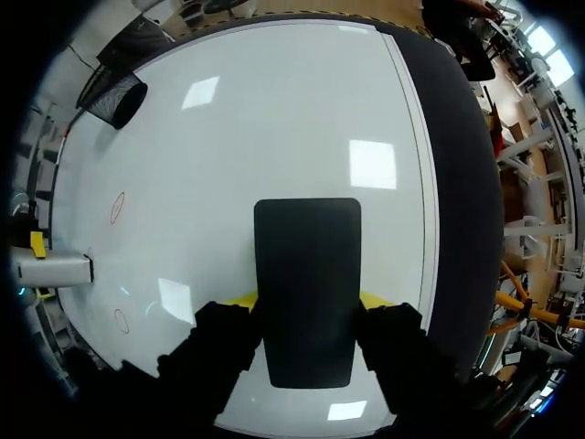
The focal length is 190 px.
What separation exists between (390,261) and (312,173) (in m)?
0.094

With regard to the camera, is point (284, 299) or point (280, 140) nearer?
point (284, 299)

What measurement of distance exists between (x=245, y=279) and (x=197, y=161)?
112 millimetres

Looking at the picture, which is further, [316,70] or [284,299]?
[316,70]

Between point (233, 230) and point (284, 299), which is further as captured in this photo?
point (233, 230)

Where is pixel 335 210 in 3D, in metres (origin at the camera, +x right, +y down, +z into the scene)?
(0.014, -0.004, 0.083)

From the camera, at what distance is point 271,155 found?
0.148m

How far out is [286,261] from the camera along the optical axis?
83 millimetres

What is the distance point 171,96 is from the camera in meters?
0.157

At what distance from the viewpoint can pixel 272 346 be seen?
0.083 meters

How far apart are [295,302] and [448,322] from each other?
17.7 cm

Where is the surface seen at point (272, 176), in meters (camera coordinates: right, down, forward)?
(-0.025, -0.034, 0.147)

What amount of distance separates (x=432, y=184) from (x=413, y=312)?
12.4 cm

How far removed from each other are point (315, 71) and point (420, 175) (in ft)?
0.473

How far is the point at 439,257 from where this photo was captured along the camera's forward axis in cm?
14.2

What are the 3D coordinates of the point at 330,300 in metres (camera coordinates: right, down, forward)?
(0.012, 0.037, 0.083)

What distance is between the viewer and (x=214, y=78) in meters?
0.156

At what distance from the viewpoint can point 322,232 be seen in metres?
0.083

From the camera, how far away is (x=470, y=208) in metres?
0.144

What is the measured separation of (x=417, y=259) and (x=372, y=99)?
0.500 feet

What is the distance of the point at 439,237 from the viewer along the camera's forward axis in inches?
5.60
